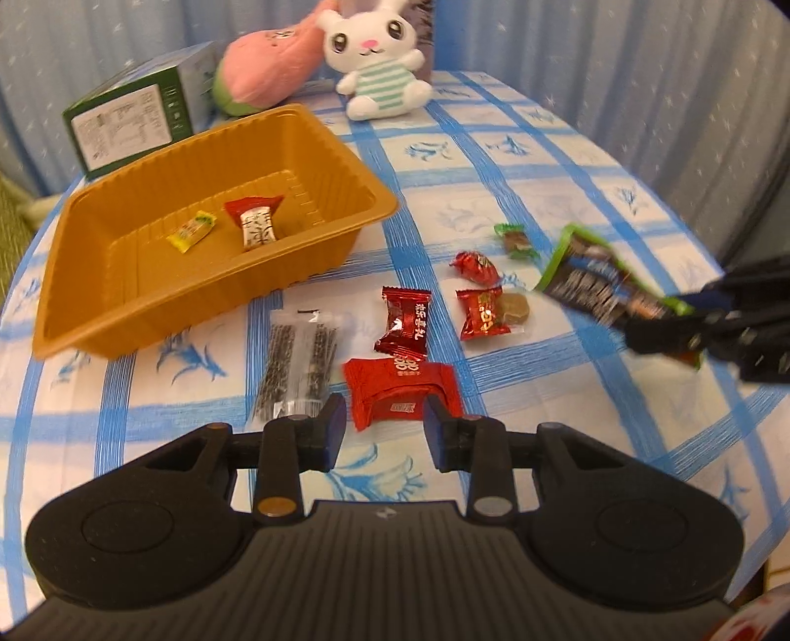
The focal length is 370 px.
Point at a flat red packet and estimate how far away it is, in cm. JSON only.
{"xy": [400, 385], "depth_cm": 19.4}
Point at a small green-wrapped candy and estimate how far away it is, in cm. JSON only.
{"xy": [516, 242], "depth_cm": 28.7}
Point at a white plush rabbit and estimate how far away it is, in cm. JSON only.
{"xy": [378, 59], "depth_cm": 39.0}
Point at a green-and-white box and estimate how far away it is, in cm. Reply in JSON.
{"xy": [134, 119], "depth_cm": 36.6}
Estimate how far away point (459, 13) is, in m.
0.564
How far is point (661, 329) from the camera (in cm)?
13.5
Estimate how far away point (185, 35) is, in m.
0.550
